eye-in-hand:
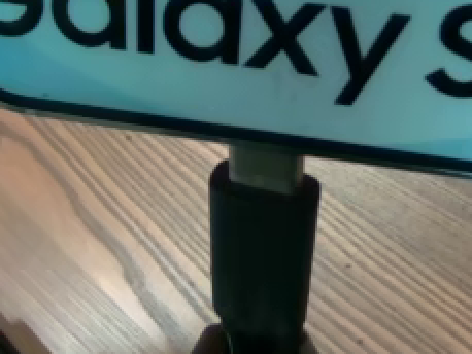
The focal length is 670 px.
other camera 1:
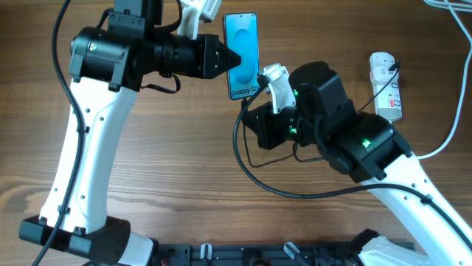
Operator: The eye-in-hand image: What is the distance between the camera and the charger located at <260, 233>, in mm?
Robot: 81 mm.
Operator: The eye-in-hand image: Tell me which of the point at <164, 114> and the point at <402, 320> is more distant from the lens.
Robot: The point at <402, 320>.
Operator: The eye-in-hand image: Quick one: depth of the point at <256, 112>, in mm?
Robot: 70 mm.
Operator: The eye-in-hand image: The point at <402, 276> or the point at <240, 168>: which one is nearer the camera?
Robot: The point at <240, 168>.
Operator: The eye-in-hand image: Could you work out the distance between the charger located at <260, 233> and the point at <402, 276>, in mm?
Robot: 319 mm.
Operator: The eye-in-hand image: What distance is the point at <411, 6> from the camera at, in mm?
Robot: 61 mm.
